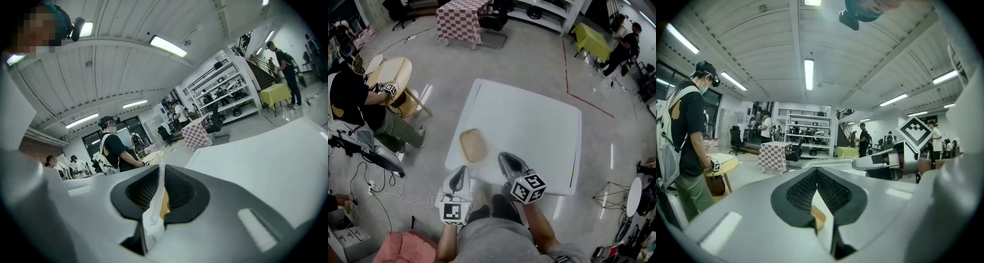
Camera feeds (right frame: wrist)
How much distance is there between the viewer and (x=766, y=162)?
1643mm

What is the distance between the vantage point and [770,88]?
2784 millimetres

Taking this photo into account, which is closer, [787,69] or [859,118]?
[787,69]

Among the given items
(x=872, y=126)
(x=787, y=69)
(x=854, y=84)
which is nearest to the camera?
(x=787, y=69)

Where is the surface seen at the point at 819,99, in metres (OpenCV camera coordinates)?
(-0.008, -1.678, 3.874)

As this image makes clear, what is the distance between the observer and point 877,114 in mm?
4624

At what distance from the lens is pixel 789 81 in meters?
2.441

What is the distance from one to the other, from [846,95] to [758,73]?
139.77 inches

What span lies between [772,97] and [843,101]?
3622 mm

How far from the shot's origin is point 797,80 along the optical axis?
2.394m

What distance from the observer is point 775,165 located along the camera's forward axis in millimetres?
1660

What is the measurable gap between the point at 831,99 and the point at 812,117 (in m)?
1.479

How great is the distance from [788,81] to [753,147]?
3242mm

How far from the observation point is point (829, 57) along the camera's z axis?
4.733 ft

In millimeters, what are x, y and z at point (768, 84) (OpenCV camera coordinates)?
(-2063, -1866, 2512)

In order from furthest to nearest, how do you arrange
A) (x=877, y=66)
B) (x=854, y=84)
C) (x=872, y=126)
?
(x=872, y=126)
(x=854, y=84)
(x=877, y=66)

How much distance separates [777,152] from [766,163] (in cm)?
43.9

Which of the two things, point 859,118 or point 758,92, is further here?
point 859,118

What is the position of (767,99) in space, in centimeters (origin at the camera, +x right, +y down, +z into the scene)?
(-276.8, -164.6, 349.2)

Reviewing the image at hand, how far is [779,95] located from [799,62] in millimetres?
2674

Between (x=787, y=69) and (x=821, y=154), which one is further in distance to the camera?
(x=821, y=154)

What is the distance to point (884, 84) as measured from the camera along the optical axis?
1.998 meters

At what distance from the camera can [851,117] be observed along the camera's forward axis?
18.250ft
